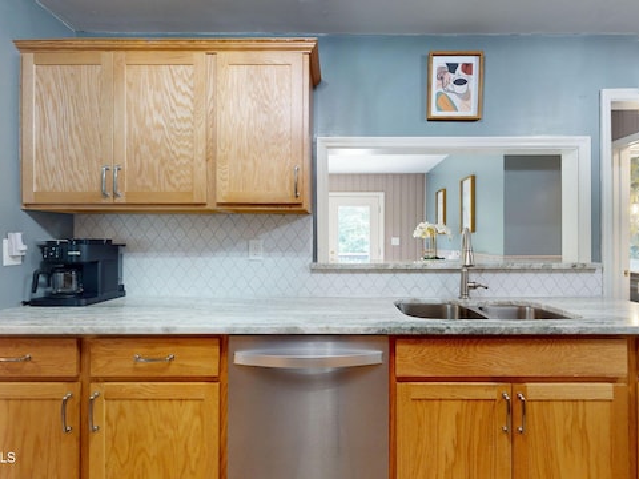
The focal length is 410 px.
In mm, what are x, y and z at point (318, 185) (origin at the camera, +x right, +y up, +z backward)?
(0, 288, -2184)

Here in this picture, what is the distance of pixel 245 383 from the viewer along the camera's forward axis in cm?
149

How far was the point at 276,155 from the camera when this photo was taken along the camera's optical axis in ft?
5.99

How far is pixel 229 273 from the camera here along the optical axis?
2.22 m

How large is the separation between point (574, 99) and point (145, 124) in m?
2.17

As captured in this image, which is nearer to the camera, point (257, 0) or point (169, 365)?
point (169, 365)

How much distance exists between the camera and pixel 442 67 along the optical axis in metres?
2.14

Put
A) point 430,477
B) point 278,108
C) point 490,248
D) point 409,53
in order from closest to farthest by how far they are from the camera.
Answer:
point 430,477
point 278,108
point 409,53
point 490,248

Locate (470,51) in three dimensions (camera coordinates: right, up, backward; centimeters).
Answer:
(81, 100, -214)

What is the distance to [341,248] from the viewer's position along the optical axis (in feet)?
24.3

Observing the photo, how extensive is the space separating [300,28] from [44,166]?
140 cm

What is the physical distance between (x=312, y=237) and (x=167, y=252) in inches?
30.8

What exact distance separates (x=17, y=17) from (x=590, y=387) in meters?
2.83

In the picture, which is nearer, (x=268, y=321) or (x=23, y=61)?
(x=268, y=321)

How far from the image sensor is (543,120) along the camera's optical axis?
7.01ft

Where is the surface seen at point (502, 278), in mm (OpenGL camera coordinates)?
(996, -213, -2171)

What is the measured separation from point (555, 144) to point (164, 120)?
1965 millimetres

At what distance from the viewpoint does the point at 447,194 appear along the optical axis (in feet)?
18.0

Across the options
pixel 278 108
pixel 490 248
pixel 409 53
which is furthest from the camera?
pixel 490 248

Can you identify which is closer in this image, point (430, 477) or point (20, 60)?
point (430, 477)

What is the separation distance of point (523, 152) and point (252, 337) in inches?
68.8

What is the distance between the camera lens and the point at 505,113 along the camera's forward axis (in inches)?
84.6

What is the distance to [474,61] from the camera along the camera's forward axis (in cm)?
213
